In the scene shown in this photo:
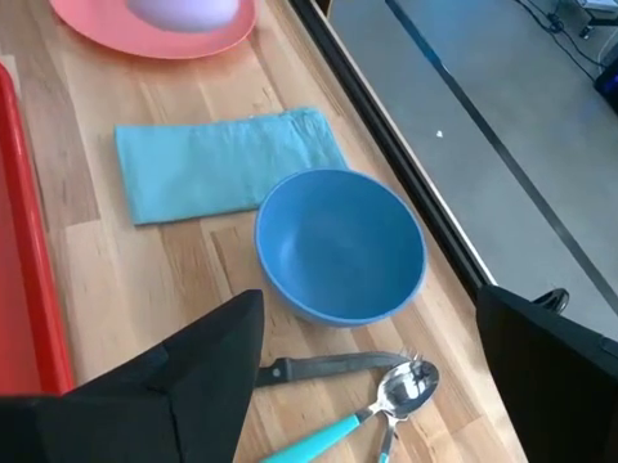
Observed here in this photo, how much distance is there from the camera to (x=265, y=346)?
0.363 metres

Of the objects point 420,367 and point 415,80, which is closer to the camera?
point 420,367

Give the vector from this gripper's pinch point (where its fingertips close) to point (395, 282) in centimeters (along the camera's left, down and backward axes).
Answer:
(-6.1, 2.7, -26.1)

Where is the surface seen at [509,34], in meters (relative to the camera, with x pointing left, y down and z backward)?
(-1.271, -1.254, -2.563)

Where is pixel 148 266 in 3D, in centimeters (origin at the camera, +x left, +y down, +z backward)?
(14.1, 3.1, -37.7)

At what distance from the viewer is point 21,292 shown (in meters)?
0.340

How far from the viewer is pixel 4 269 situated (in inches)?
13.63

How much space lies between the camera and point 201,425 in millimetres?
68

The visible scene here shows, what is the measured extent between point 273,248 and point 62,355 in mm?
177

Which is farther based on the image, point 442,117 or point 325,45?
point 442,117

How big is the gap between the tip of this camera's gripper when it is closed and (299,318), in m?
0.282

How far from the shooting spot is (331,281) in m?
0.398

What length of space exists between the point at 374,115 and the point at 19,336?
0.430m

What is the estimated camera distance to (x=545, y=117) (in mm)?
2180

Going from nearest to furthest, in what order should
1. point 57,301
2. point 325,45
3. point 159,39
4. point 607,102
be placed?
point 57,301 → point 159,39 → point 325,45 → point 607,102

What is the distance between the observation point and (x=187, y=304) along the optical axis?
368mm

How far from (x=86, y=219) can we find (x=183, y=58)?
0.759ft

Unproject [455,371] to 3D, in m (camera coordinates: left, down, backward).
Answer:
(-0.139, 0.133, -0.388)

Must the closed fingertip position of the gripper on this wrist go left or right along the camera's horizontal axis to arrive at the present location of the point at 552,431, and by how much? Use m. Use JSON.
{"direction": "right", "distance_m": 0.027}

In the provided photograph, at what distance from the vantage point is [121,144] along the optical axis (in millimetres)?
421

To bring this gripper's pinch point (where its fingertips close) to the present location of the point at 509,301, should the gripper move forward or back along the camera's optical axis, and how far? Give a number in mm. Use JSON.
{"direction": "back", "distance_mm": 18}

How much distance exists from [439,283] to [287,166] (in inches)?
8.14

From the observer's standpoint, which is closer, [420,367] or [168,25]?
[420,367]

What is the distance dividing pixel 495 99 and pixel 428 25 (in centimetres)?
62.6

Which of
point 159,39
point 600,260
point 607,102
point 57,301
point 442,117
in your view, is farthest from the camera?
point 607,102

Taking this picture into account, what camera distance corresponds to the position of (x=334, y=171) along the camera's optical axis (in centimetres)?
38.5
